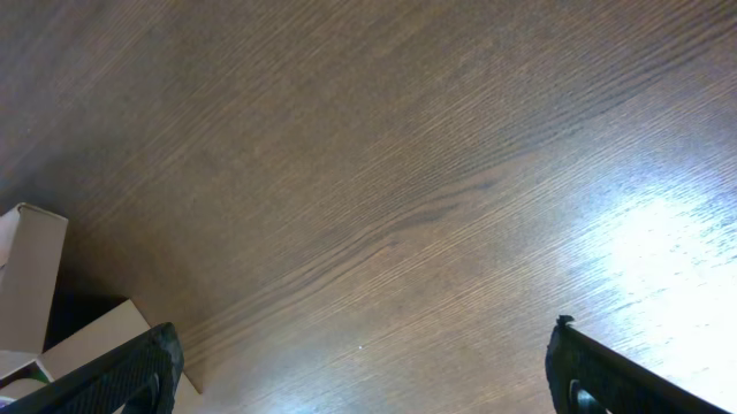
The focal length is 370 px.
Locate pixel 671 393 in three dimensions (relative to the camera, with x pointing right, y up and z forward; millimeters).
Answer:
(51, -31, 61)

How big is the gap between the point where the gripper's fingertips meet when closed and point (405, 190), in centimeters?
23.2

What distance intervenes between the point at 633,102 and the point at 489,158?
0.110 meters

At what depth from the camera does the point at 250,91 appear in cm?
31.8

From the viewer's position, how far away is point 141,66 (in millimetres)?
327

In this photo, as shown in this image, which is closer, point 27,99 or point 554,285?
point 554,285

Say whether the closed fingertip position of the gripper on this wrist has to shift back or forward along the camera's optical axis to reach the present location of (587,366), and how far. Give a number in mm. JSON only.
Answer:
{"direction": "back", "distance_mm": 17}

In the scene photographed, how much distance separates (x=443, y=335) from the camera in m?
0.348

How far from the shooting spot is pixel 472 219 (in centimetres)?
31.7

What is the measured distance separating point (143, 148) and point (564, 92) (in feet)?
1.202

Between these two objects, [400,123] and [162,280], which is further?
[162,280]

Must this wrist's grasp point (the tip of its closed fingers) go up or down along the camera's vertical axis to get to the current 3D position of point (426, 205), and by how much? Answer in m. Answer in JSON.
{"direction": "up", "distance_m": 0.035}

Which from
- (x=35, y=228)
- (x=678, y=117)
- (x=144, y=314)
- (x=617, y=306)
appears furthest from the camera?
(x=144, y=314)

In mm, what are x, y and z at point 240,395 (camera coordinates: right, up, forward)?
(-136, -206, 403)

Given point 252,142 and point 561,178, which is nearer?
point 561,178

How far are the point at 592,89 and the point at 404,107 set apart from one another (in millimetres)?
141

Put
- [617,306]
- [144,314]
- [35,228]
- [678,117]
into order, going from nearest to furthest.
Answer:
[678,117] < [617,306] < [35,228] < [144,314]

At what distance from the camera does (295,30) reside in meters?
0.300

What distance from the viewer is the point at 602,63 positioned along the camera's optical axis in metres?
0.273

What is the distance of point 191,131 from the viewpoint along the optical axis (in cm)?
33.5

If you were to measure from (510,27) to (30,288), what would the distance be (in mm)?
450

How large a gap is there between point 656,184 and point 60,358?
50.6 centimetres

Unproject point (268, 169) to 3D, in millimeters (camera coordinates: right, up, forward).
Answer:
(-86, 32, 333)

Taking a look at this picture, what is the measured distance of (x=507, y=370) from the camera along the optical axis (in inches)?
13.68

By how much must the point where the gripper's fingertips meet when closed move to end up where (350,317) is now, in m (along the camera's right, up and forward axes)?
(-0.014, -0.073, 0.263)

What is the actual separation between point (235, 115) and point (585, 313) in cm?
35.0

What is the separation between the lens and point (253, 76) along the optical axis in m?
0.314
